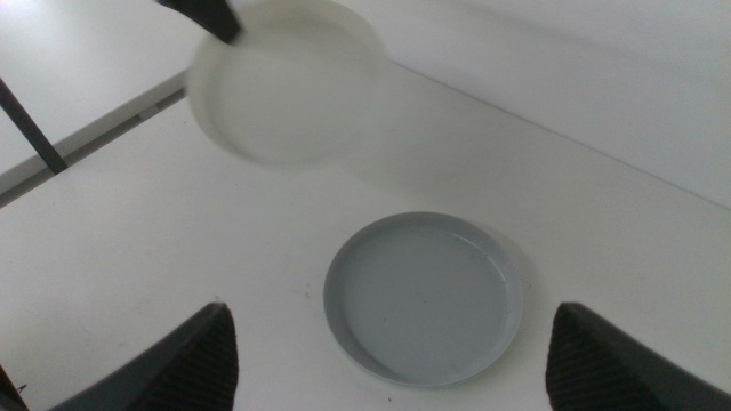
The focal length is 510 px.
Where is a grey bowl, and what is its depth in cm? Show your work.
Position in the image: (423, 299)
Edges: (336, 255), (511, 342)
Size in pixels = √((511 − 336)² + (342 − 255)²) = 195 px
True size ≈ 18.0 cm
Distance = focal length × true size ÷ size in pixels = 510 × 18.0 ÷ 195 = 47.1 cm
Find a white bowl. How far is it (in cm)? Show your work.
Position in the image: (286, 79)
Edges: (203, 39), (365, 116)
Size in pixels = √((365 − 203)² + (116 − 39)²) = 179 px
True size ≈ 16.5 cm
Distance = focal length × true size ÷ size in pixels = 510 × 16.5 ÷ 179 = 47.0 cm
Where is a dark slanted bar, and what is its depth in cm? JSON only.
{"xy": [27, 126], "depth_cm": 59.0}
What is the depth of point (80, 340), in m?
0.494
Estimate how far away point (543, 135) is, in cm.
63.4
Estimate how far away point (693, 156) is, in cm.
53.3
